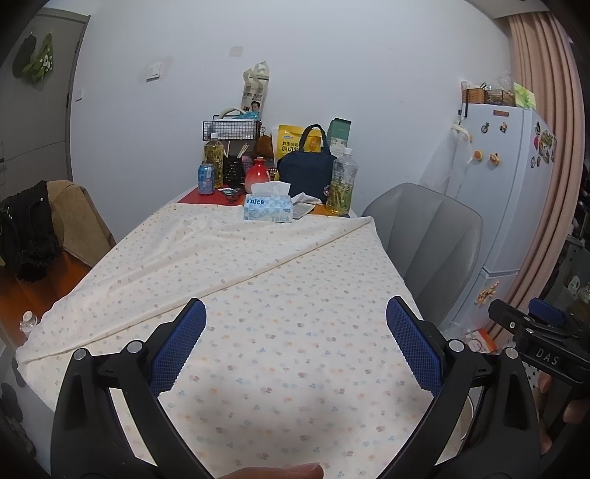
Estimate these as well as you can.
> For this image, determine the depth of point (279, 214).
24.6 inches
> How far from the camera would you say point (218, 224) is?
23.0 inches
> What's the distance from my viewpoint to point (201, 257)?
17.7 inches
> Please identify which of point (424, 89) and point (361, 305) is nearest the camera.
point (361, 305)
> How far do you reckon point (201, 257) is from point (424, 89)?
53.3 inches
